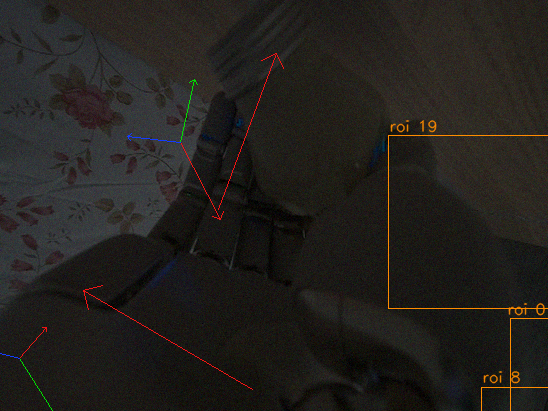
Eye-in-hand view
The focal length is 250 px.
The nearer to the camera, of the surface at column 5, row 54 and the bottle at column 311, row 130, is the bottle at column 311, row 130.
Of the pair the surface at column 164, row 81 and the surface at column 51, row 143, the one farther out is the surface at column 164, row 81.
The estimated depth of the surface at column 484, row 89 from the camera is 0.198 m.
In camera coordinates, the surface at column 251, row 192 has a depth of 0.115 m.
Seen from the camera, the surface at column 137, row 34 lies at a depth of 0.278 m.
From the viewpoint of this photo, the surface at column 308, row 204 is 0.105 m away.
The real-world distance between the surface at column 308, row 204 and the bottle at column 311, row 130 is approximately 0.028 m.
